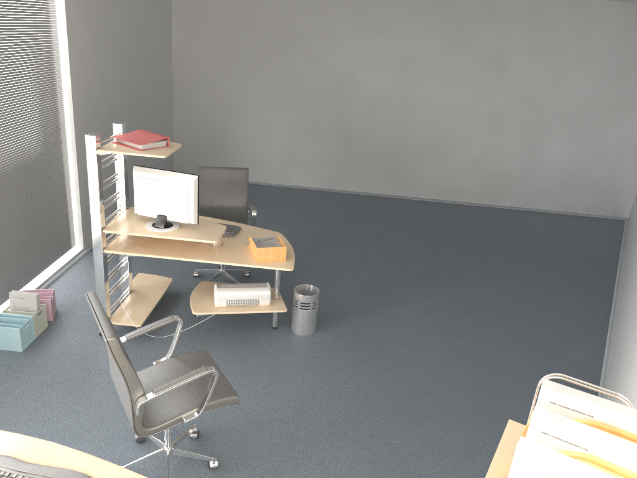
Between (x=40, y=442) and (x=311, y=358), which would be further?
(x=311, y=358)

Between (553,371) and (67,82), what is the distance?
4.89 m

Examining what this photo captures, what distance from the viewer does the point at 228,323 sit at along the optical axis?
461 centimetres

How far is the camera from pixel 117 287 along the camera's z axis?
4.45 meters

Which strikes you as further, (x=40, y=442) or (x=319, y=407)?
(x=319, y=407)

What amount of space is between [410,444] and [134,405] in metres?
1.75

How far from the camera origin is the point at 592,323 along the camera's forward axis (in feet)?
16.9

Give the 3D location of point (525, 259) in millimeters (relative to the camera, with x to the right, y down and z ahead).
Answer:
(2447, 246, 6525)

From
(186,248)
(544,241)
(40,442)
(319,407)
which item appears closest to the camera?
(40,442)

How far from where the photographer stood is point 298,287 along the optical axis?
4573 millimetres

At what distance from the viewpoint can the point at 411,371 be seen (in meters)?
4.19

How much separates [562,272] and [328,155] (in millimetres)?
3700

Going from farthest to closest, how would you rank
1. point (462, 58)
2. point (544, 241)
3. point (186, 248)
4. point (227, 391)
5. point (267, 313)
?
1. point (462, 58)
2. point (544, 241)
3. point (267, 313)
4. point (186, 248)
5. point (227, 391)

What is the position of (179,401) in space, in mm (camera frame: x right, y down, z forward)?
(-718, 837, 2849)

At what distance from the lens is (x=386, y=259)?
6187mm

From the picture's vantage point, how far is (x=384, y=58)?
7.76m

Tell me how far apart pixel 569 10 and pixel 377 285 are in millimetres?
4886

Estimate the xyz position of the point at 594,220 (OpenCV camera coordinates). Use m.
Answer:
(4.13, -0.28, 8.26)

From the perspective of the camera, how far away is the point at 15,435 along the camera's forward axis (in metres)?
2.25

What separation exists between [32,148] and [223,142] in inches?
153

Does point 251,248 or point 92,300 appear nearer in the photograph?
point 92,300

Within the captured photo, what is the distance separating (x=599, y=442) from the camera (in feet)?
3.63

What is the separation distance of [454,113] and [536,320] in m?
3.85
